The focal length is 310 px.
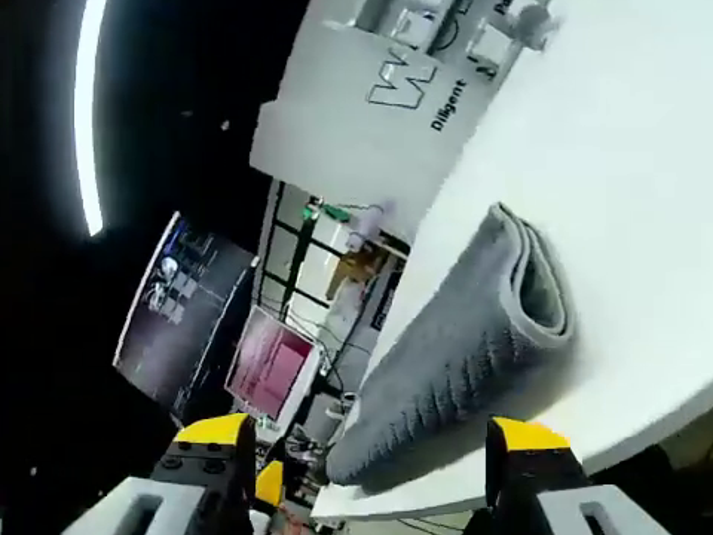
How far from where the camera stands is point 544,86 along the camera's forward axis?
391 mm

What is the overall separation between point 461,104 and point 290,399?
2.591 metres

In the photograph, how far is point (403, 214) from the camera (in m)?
2.969

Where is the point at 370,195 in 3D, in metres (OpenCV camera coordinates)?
(0.132, -0.692, 2.962)

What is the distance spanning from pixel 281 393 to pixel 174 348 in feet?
1.225

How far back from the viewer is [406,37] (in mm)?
1757

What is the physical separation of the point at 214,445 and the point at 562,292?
0.194 metres

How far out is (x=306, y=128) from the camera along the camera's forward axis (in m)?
2.841

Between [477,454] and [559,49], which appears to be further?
[559,49]

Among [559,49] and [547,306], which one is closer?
[547,306]

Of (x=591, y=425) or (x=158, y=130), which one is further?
(x=158, y=130)

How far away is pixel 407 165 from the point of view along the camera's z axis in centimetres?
277.1

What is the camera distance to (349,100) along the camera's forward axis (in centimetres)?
261.9

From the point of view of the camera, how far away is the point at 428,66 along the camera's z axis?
224.9 centimetres

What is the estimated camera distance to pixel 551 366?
0.456 ft

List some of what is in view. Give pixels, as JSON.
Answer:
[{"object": "towel", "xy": [465, 344]}]

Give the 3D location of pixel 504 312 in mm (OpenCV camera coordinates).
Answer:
(70, 21, 136)

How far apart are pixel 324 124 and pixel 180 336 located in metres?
2.506
